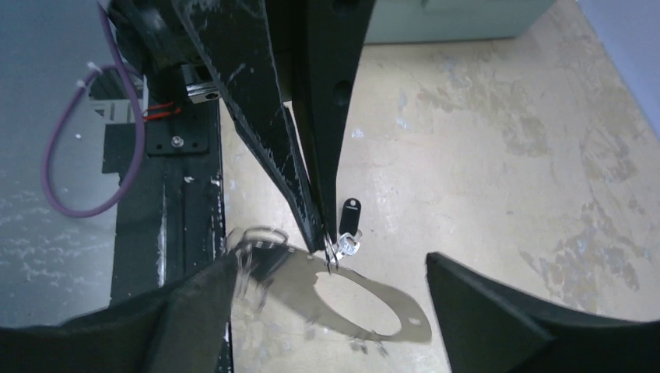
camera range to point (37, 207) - 35 centimeters.
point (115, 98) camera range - 42 centimeters.
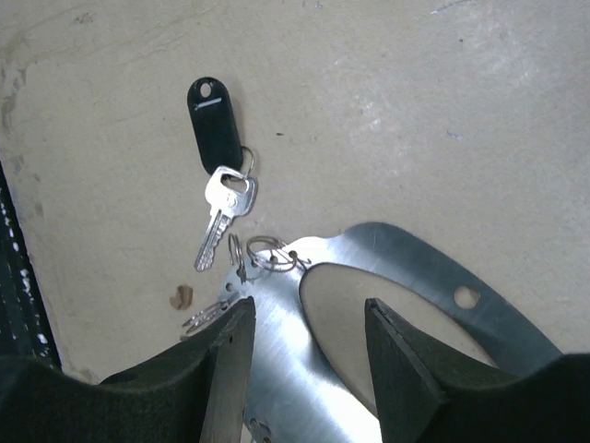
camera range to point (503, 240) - 15 centimeters.
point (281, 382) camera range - 18 centimeters.
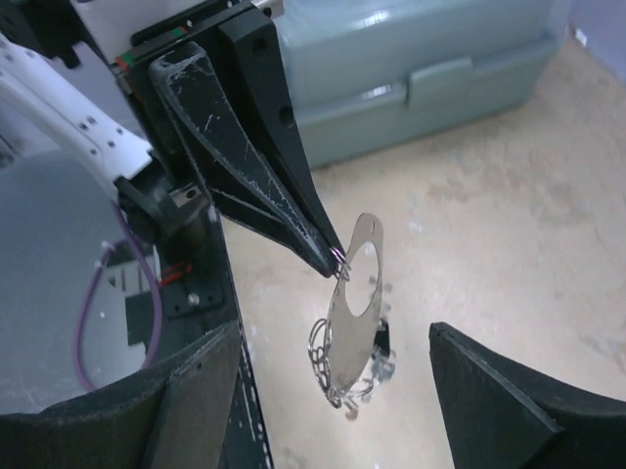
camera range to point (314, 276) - 54 centimeters.
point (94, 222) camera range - 61 centimeters.
